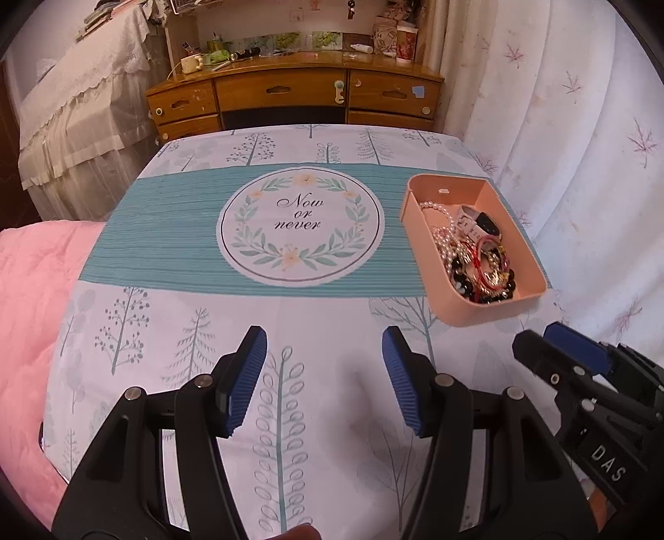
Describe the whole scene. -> A black gripper reaches over a table covered with a white cloth printed with plants and a teal band. A bin holding beads and other jewelry sits on the right side of the table. Behind it are a wooden desk with items on top and a pale curtain, with pink fabric on the left.
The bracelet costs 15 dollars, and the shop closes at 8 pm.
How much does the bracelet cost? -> The bracelet costs 15 dollars.
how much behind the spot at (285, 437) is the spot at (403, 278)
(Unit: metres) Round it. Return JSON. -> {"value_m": 0.09}
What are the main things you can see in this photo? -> There is a cloth-covered table, an orange-pink bin of jewelry, a wooden desk with drawers, a patterned curtain, pink fabric and black gripper fingers.
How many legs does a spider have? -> A spider has eight legs.
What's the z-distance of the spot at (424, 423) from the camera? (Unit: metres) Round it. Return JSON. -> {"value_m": 0.06}
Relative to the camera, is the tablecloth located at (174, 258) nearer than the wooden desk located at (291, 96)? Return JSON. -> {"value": true}
